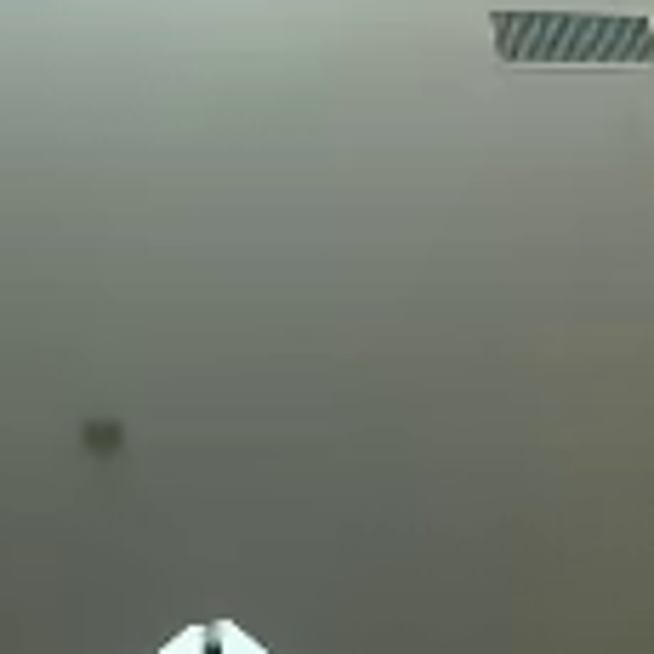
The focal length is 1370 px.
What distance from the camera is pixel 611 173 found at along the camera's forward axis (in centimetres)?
77.7

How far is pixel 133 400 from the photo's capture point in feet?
2.13

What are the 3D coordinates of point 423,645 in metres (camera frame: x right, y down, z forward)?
(0.042, 0.136, 0.583)

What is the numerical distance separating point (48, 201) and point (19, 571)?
224 millimetres

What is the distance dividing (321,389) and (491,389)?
8.3 centimetres

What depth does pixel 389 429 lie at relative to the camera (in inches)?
25.74

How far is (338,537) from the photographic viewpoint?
0.61 metres

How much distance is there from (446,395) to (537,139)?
0.19 m

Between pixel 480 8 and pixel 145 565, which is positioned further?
pixel 480 8

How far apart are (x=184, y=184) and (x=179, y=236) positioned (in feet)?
0.12

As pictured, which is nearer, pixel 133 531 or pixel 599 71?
pixel 133 531

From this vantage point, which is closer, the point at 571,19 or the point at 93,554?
the point at 93,554

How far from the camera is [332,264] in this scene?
0.72m

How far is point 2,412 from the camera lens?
2.092 feet

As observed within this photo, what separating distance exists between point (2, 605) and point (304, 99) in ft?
1.16

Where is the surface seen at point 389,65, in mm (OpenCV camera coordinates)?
(36, -152, 817)

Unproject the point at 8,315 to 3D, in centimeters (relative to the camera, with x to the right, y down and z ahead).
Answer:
(-15.9, -0.6, 67.5)

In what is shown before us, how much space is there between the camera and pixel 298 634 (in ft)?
1.90

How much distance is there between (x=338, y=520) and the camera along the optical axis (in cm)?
61.9

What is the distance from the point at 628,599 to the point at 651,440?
0.09 meters

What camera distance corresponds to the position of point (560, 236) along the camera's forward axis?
2.439 feet
